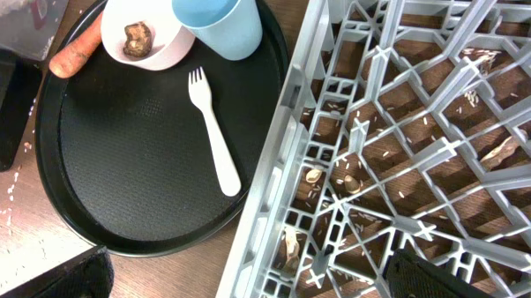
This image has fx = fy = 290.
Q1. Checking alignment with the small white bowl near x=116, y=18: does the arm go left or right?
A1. Left

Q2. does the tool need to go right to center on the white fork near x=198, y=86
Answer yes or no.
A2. No

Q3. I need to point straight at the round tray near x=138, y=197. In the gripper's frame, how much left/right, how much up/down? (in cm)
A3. Left: 13.2 cm, down: 11.5 cm

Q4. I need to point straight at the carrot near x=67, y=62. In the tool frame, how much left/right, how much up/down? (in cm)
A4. Left: 24.8 cm, up: 3.0 cm

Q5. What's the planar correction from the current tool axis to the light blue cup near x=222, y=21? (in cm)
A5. Left: 2.2 cm, up: 7.6 cm

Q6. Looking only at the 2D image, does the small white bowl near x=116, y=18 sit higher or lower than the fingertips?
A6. Higher

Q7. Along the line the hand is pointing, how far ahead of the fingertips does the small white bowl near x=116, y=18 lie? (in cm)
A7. 32.1 cm

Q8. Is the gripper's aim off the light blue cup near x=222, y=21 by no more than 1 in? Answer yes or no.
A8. No

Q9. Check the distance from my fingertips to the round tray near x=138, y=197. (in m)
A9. 0.281 m

